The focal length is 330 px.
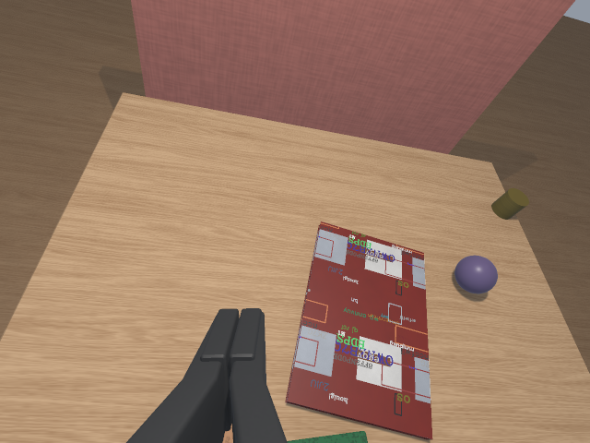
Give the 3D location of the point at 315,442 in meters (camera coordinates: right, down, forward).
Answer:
(0.020, 0.216, 0.326)

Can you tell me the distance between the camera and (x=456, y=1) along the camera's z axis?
594 millimetres

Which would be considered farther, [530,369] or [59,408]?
[530,369]

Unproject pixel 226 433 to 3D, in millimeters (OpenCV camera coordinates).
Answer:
(-65, 200, 315)

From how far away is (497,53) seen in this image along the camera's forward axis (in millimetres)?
672

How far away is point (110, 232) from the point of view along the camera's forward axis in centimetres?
43.4

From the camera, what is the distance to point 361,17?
615 mm

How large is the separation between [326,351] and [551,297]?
0.410 meters

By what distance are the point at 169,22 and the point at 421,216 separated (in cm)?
58.6

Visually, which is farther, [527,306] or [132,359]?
[527,306]

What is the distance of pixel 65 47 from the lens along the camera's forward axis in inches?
69.48

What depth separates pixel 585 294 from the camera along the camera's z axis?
64.02 inches

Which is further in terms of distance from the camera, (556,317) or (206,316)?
(556,317)

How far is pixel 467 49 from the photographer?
66.4 cm

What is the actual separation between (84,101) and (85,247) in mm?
1510

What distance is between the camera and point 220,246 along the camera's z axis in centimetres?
45.9

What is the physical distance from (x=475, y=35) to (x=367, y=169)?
0.339 metres
